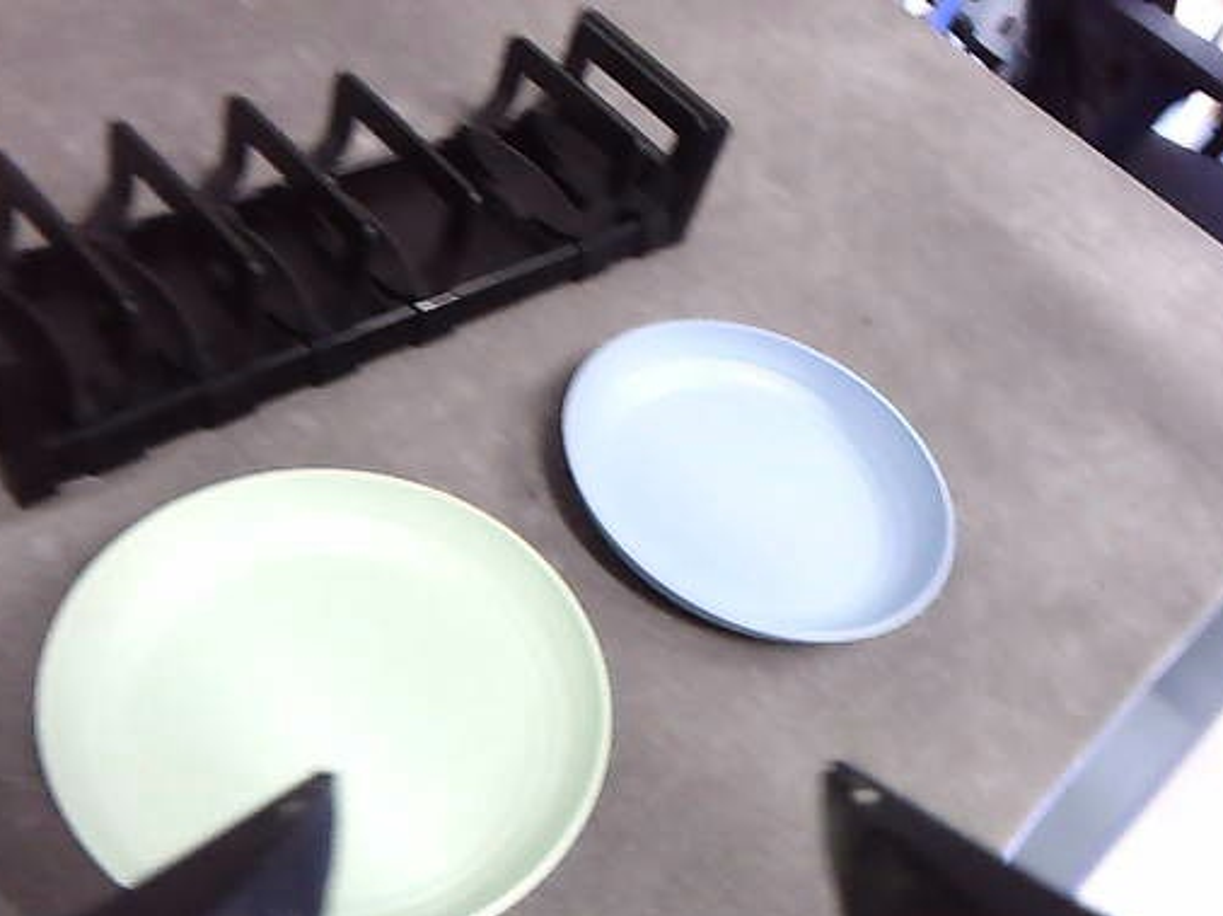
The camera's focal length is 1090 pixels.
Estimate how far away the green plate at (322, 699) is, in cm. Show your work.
True span ~ 20.1 cm
Opposite edges: (62, 605), (595, 807)
Apparent span = sqrt((595 - 62)**2 + (807 - 605)**2) = 570 px
Distance = focal length * true span / apparent span = 1090 * 20.1 / 570 = 38.4 cm
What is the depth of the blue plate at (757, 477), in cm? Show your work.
True span ~ 20.1 cm
Opposite edges: (567, 389), (945, 579)
Apparent span = sqrt((945 - 567)**2 + (579 - 389)**2) = 423 px
Distance = focal length * true span / apparent span = 1090 * 20.1 / 423 = 51.8 cm
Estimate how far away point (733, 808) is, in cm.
43.8
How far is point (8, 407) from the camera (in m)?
0.40
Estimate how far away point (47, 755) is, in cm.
35.5
